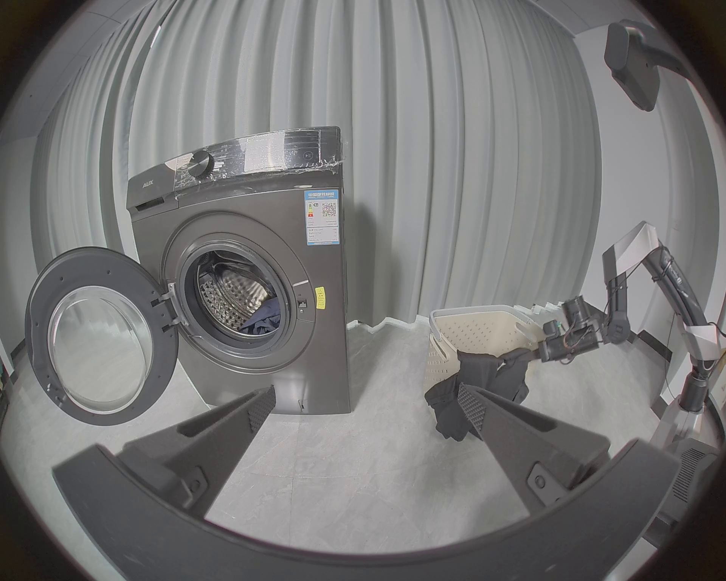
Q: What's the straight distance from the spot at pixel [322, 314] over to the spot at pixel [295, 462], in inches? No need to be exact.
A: About 19 inches, straight-line.
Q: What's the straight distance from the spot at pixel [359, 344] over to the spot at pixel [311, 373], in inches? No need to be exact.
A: About 20 inches, straight-line.
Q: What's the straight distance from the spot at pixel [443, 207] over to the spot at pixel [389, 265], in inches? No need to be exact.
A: About 17 inches, straight-line.
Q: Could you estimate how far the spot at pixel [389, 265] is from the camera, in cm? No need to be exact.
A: It's roughly 107 centimetres from the lens.
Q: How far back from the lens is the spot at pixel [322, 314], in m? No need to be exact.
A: It's 0.46 metres away.
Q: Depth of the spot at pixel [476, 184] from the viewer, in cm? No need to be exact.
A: Roughly 90 centimetres from the viewpoint.
